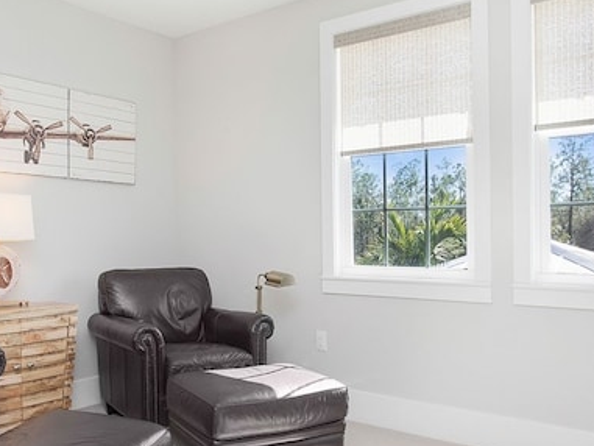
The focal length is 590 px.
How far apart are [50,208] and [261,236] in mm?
1445

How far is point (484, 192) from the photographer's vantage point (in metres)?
3.31

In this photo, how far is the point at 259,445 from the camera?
2457mm

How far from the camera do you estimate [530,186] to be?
320 cm

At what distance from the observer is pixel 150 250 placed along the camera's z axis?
173 inches

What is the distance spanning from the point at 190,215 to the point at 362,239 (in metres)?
1.44

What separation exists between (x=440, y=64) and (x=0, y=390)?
119 inches

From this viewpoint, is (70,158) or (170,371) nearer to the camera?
(170,371)

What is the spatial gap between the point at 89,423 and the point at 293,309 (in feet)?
6.89

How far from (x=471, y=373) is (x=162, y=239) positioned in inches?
95.8

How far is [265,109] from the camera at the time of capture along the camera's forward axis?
4167mm

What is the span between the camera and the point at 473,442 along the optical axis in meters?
3.27

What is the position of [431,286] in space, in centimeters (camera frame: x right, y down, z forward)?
(75, 36, 345)

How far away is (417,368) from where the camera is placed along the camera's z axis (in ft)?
11.5

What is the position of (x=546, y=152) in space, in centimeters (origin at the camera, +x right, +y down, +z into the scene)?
(129, -37, 324)

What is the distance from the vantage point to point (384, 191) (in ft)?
12.4

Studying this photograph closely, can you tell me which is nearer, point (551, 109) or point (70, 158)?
point (551, 109)

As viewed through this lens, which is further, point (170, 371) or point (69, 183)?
point (69, 183)

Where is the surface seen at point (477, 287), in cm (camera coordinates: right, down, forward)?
(97, 35, 332)

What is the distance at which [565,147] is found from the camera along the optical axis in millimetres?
3221

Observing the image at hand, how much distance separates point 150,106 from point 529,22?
2.64 metres
